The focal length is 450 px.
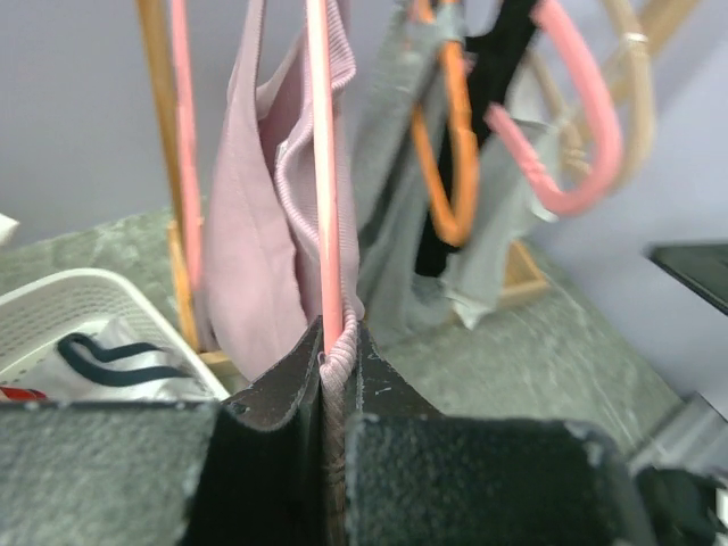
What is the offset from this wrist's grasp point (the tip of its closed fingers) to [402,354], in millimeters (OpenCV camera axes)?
(65, 100, 520)

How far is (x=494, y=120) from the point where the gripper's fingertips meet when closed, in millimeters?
316

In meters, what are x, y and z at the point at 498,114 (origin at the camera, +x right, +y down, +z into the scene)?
(0.120, -0.142, 0.390)

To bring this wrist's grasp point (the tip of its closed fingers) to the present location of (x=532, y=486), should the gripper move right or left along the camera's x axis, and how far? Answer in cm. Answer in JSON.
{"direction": "right", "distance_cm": 1.8}

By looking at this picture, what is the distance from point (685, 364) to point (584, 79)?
0.662 metres

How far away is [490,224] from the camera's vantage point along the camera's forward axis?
0.537 m

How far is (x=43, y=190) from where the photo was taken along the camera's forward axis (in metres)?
0.599

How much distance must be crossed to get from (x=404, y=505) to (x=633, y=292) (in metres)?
0.880

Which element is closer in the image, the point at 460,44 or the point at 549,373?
the point at 460,44

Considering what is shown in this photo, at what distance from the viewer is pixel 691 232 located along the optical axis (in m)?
0.664

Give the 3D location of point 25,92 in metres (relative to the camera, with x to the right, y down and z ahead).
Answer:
(-0.381, -0.207, 0.498)

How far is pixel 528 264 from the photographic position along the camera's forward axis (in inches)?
29.91

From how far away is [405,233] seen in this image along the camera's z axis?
475 mm

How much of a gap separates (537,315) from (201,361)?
1.806 feet

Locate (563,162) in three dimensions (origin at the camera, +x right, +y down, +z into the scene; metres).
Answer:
(0.187, -0.106, 0.412)

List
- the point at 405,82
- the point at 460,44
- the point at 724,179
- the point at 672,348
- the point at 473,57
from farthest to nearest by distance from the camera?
1. the point at 672,348
2. the point at 724,179
3. the point at 473,57
4. the point at 405,82
5. the point at 460,44

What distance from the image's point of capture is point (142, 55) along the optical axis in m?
0.534

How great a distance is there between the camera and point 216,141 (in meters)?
0.688

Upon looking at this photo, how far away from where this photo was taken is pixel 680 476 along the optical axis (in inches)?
19.86

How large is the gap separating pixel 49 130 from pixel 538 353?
0.762 m

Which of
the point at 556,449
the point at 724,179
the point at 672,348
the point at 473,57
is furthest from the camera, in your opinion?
the point at 672,348

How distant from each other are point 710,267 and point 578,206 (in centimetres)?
8.7

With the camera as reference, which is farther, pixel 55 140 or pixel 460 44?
pixel 55 140

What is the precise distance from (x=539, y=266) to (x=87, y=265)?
76.1cm

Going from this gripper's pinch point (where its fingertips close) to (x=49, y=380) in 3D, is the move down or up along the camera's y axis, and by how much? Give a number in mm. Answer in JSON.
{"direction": "down", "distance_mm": 91}

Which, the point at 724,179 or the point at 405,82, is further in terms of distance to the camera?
the point at 724,179

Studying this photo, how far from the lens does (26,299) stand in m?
0.518
